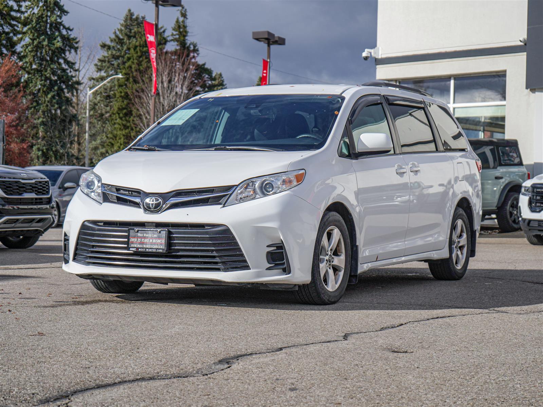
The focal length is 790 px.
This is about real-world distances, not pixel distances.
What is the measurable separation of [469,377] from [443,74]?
1958 centimetres

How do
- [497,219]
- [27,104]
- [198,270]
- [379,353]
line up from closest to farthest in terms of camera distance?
[379,353] → [198,270] → [497,219] → [27,104]

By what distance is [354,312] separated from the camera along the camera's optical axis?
6.09 metres

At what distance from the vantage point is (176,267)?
19.3 ft

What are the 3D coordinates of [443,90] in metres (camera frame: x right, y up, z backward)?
(5.00, 3.28, -22.97)

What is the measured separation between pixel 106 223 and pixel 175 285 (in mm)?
1737

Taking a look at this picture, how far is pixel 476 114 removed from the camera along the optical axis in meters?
22.2

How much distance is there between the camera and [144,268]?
5.99 meters

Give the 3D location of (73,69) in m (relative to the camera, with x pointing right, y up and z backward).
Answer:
(-13.58, 9.24, -54.31)

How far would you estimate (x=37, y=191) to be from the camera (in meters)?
11.9

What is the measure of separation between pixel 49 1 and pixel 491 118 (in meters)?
39.5

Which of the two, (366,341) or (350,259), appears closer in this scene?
(366,341)

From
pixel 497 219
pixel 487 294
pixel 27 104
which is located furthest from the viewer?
pixel 27 104

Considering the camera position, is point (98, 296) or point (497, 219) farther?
point (497, 219)

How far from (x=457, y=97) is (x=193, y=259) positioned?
18144 mm

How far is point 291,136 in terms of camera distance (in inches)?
263

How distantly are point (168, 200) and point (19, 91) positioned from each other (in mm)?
49546

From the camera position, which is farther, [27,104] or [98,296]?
[27,104]

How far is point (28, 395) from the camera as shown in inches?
140

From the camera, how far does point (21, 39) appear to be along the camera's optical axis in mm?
53906

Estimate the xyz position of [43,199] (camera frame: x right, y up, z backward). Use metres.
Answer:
(-3.45, 0.06, -11.98)

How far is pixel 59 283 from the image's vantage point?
25.4 feet

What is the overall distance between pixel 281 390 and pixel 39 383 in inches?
45.3
